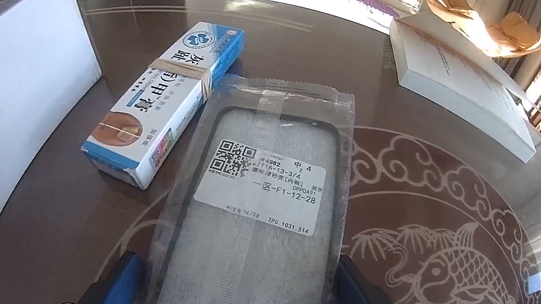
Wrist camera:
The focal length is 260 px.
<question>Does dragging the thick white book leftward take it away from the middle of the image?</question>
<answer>No.</answer>
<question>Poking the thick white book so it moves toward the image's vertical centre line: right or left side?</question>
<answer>Right.</answer>
